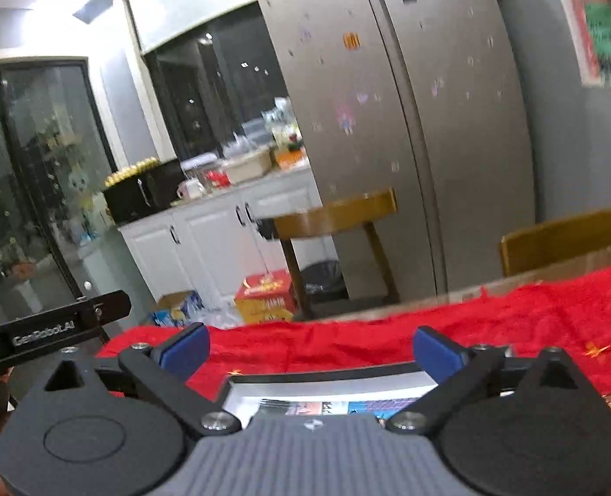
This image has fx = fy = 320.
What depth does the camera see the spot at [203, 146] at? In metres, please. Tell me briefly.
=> The spot at [203, 146] sits 2.12 meters from the camera.
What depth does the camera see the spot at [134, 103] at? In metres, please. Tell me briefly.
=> The spot at [134, 103] sits 1.94 meters from the camera.
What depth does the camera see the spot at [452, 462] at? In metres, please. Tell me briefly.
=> The spot at [452, 462] sits 0.04 meters from the camera.
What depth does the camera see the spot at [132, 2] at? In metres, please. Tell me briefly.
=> The spot at [132, 2] sits 1.63 meters from the camera.
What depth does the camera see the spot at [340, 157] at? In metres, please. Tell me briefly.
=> The spot at [340, 157] sits 1.22 meters from the camera.
